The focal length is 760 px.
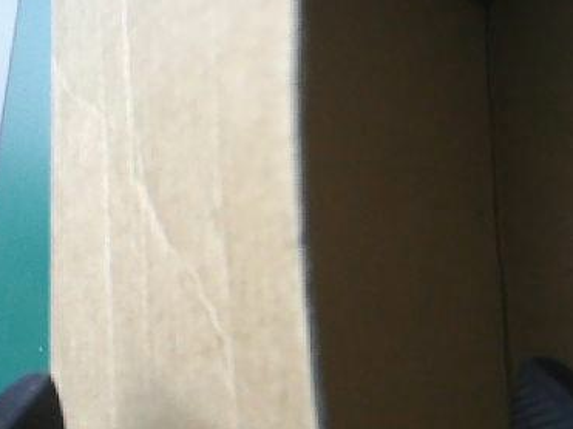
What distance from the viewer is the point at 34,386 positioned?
0.353 ft

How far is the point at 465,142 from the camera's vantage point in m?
0.286

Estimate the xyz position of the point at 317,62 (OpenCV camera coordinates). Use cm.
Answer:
(1.0, -4.9, 24.4)

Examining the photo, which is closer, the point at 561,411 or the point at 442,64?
the point at 561,411

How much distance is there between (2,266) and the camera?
54.9cm

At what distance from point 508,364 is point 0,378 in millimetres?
387

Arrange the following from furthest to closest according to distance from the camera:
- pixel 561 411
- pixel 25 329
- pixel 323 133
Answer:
1. pixel 25 329
2. pixel 323 133
3. pixel 561 411

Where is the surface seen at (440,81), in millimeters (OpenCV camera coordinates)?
(56, -49, 280)

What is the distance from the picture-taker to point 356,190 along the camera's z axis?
24.9cm

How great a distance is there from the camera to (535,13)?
0.928 feet

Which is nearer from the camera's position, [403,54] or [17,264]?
[403,54]

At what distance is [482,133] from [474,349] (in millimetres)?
81

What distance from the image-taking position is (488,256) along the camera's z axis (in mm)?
287

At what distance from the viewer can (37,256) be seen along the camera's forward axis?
0.515m

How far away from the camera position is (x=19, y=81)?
1.782ft

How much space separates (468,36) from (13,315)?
383 millimetres

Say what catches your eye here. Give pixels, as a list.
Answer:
- box [178,275]
